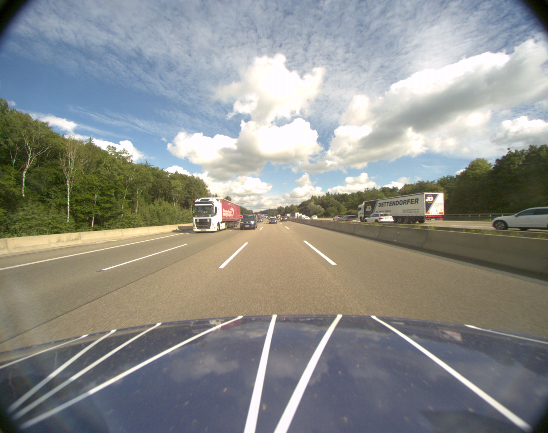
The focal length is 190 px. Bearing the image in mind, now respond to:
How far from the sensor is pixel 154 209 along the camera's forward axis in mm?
50891

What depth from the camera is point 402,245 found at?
9.11m

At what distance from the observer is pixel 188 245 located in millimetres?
12133

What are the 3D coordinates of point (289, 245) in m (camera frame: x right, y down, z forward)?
(0.82, 1.54, 10.83)

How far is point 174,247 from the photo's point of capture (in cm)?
1118

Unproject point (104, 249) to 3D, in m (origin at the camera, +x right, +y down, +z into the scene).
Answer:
(-10.17, 1.84, 11.46)

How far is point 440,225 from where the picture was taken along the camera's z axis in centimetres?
2175

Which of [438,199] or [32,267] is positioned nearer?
[32,267]

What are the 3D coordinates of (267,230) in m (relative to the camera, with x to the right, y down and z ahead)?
(-0.84, 1.42, 21.98)

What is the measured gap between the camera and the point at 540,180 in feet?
88.3

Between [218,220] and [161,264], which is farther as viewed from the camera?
[218,220]

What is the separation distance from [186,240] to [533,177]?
155 feet

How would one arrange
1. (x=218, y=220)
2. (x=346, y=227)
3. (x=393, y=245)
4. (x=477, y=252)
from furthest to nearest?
(x=218, y=220), (x=346, y=227), (x=393, y=245), (x=477, y=252)

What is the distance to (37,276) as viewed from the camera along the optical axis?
6.06m

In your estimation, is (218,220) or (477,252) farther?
(218,220)

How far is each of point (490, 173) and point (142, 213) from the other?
69.1m

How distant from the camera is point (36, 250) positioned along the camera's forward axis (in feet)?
34.0

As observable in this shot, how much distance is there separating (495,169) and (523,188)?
17.8 ft

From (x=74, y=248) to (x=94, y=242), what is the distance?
196 cm

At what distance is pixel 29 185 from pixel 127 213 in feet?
43.1

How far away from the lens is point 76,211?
3154cm

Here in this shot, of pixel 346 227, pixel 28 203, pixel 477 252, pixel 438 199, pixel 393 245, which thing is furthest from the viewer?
pixel 28 203

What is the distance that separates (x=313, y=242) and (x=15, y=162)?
4431cm
